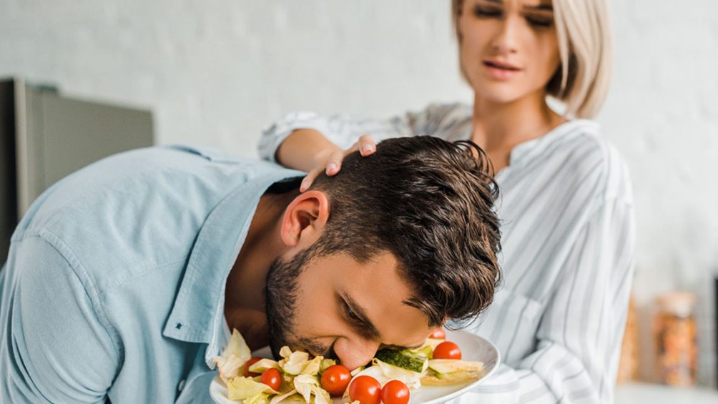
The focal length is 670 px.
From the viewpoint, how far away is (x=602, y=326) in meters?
1.28

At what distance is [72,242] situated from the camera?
0.95 meters

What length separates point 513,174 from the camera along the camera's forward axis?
1473 mm

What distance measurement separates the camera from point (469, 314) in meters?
0.96

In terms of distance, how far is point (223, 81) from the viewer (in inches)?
126

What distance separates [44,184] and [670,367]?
2.47m

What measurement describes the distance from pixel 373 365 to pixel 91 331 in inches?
15.8

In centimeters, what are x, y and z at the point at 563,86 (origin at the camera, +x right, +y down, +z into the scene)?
(47, -27, 154)

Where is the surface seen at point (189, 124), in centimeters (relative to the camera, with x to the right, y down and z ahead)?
(-83, -38, 329)

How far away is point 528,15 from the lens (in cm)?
145

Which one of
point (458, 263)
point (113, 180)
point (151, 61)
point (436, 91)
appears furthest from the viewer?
point (151, 61)

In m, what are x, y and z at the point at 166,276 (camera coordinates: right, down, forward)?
(-0.29, 0.11, 1.02)

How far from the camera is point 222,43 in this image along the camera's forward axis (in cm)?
320

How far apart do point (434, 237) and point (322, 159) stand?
1.41ft

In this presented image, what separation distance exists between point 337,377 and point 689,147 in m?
2.06

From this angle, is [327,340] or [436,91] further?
[436,91]

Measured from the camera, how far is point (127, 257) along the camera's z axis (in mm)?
974

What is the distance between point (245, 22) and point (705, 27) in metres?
1.94

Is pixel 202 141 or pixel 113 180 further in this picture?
pixel 202 141

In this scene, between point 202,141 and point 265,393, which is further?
point 202,141

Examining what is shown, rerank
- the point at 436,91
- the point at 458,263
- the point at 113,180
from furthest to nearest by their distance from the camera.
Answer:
the point at 436,91 → the point at 113,180 → the point at 458,263

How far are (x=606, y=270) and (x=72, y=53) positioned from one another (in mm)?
3102

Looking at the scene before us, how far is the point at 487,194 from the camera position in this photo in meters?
0.98
